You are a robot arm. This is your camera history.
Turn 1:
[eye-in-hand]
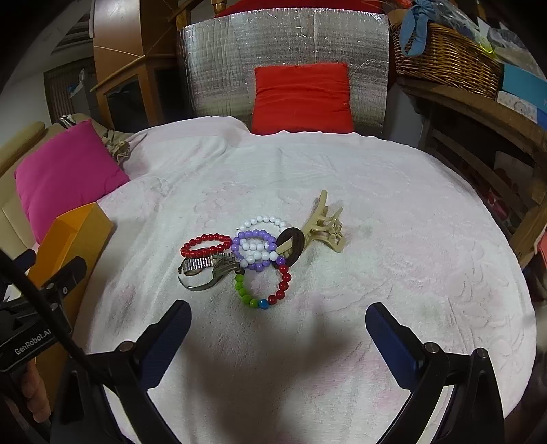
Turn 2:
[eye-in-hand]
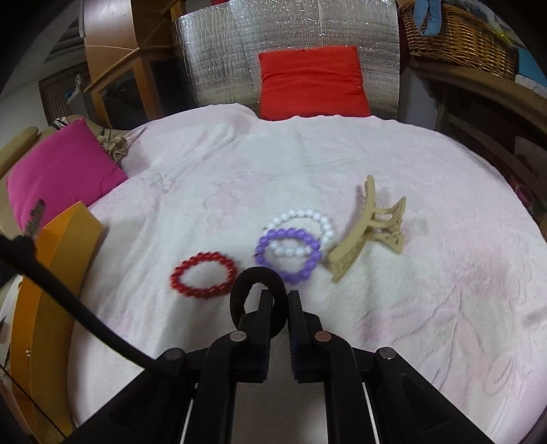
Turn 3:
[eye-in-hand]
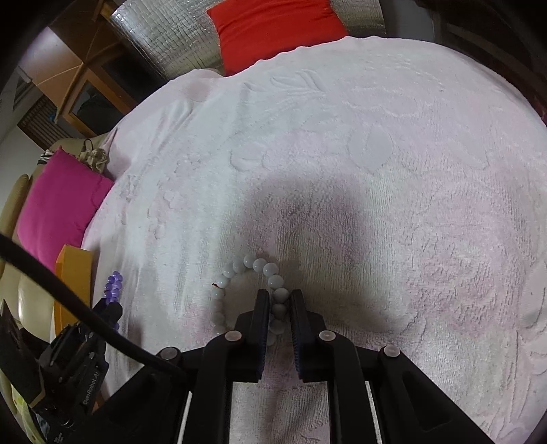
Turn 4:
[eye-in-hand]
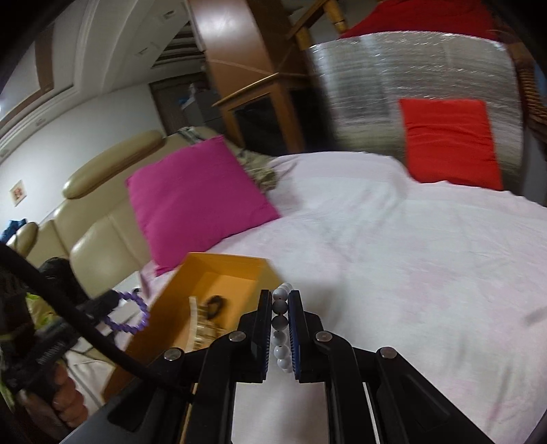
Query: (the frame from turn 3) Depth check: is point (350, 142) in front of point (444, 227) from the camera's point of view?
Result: no
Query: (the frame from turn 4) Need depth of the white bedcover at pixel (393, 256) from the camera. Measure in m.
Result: 0.315 meters
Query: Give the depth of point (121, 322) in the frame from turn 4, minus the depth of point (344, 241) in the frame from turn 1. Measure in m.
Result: 0.143 meters
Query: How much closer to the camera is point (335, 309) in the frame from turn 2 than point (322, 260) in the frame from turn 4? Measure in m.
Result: 0.216 meters
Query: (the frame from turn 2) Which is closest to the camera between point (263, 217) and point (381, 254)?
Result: point (381, 254)
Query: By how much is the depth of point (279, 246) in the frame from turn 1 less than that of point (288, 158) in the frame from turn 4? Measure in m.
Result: 0.526 meters
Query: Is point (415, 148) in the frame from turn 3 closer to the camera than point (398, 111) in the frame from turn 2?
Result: yes
